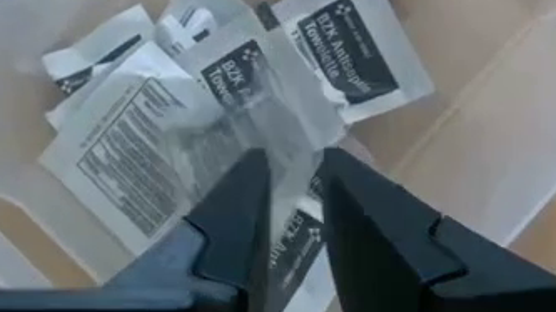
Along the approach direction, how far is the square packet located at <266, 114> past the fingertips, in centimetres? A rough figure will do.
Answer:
6 cm
